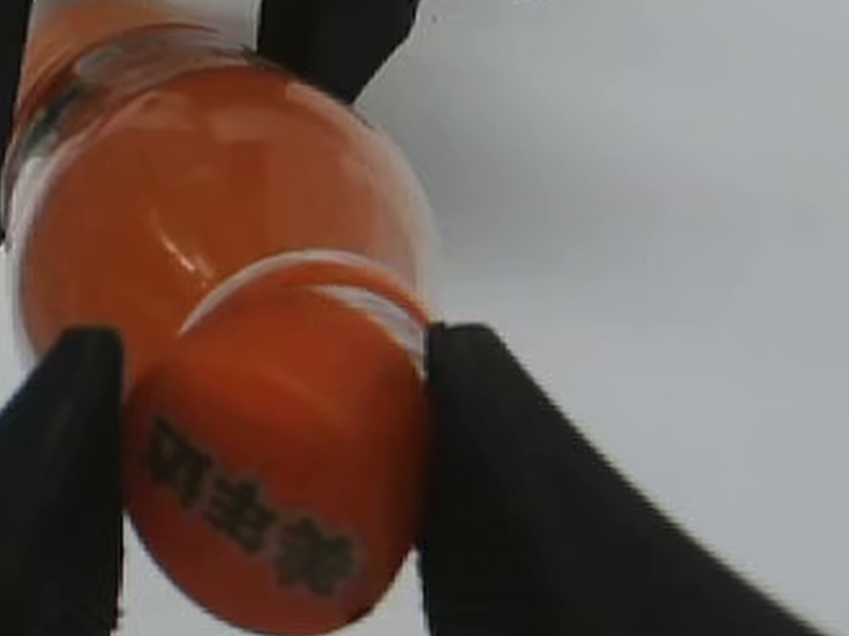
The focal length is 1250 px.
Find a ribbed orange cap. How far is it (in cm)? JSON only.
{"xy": [270, 491], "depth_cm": 10.3}
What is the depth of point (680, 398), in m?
0.403
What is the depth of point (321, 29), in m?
0.259
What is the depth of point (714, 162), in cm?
39.3
